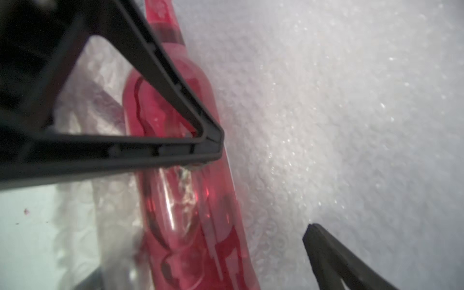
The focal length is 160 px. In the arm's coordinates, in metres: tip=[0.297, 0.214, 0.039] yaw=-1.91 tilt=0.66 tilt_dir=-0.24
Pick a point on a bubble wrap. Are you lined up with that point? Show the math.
Bubble wrap: pixel (351, 126)
Where the gripper would land if it went straight down: (232, 223)
Gap right in the image ~ 0.088 m
Gap up in the image ~ 0.066 m
Image right, in the arm's axes = (cos(yaw), sin(yaw)) = (cos(-1.91), sin(-1.91)) = (-0.333, -0.943)
Image up, in the arm's axes = (-sin(yaw), cos(yaw)) = (0.943, -0.333)
Move = gap right * image right + gap up * image up = 0.088 * (-0.333, -0.943) + 0.066 * (0.943, -0.333) = (0.033, -0.105) m
Goal = tip + move = (0.297, 0.214) + (0.033, -0.105) = (0.330, 0.109) m
Length of the move = sqrt(0.033**2 + (-0.105)**2) = 0.110 m
Lined up (within 0.02 m)? 0.110 >= 0.02, so no
